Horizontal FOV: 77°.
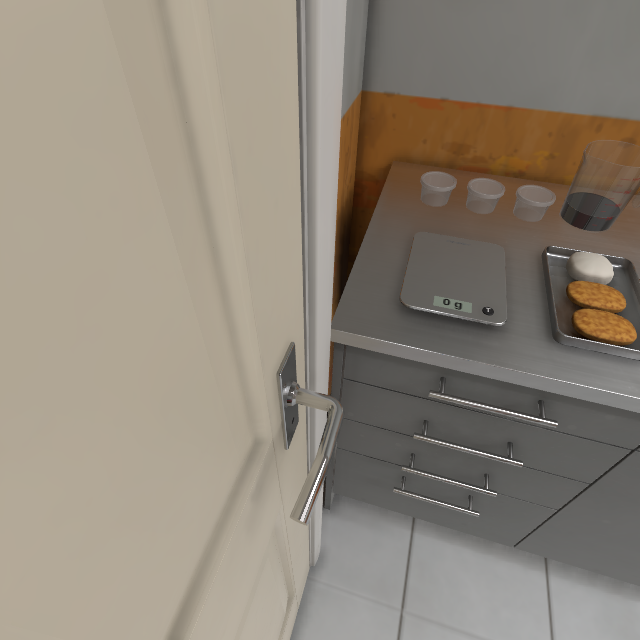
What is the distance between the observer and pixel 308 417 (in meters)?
0.581

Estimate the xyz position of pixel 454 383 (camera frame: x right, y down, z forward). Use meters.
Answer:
(0.234, 0.110, 0.702)

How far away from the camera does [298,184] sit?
312 mm

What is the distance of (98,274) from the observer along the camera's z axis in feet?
0.449

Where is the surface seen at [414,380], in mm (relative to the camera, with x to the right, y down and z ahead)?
(170, 109, 728)

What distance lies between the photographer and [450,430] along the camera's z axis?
2.639ft

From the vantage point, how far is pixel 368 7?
0.843 metres

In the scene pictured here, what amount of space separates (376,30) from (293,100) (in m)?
0.782

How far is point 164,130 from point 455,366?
545 millimetres

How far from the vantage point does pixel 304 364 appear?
48.2 cm

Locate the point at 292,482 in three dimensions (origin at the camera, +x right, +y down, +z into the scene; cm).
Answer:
(-3.9, 23.3, 58.0)

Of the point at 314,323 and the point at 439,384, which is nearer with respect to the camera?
the point at 314,323

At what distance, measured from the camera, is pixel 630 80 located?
2.637 feet

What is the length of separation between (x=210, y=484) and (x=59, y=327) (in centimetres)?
19.0

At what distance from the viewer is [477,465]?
0.866 meters

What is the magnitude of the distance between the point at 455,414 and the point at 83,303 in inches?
28.99

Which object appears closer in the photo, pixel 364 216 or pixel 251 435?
pixel 251 435

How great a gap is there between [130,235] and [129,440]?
89mm

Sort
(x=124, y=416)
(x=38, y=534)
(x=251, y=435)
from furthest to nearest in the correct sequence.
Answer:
(x=251, y=435)
(x=124, y=416)
(x=38, y=534)

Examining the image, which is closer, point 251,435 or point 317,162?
point 317,162

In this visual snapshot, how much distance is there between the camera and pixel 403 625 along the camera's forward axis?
43.65 inches

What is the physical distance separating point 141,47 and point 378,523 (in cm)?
139.2

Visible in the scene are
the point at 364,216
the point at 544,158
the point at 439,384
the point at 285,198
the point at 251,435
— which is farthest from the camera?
the point at 364,216
